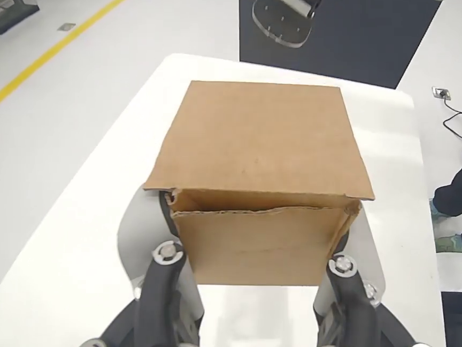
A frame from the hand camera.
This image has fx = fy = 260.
Input: Determine whether the carton is narrower than 7 centimetres.
a. No
b. Yes
Output: a
Input: Between the dark panel located at [330, 22] and the carton located at [260, 141], how far is it?
a. 114 centimetres
b. 232 centimetres
Output: a
